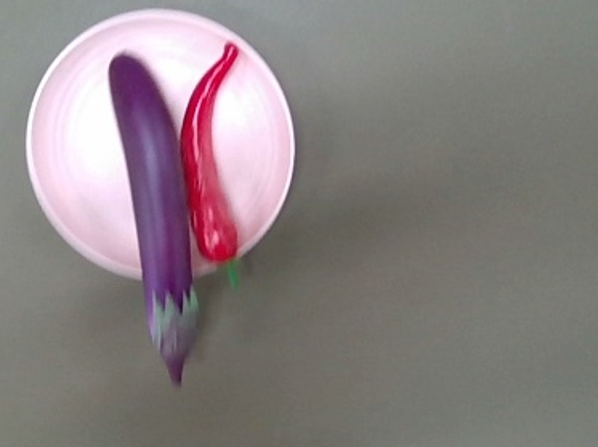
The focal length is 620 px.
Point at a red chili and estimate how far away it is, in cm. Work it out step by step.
Pixel: (215, 231)
Edges: (210, 69), (210, 258)
Size in the image = 258 - 69 = 189 px
Real size: about 14.0 cm
Depth = focal length * real size / size in the image = 620 * 14.0 / 189 = 45.9 cm
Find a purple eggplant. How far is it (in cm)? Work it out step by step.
Pixel: (148, 132)
Edges: (134, 58), (184, 361)
Size in the image = sqrt((184 - 134)^2 + (361 - 58)^2) = 307 px
Real size: about 23.2 cm
Depth = focal length * real size / size in the image = 620 * 23.2 / 307 = 46.9 cm
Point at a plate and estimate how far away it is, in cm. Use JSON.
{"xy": [76, 156], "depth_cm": 47.8}
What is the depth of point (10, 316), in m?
0.52
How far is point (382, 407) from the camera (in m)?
0.54
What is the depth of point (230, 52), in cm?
44.6
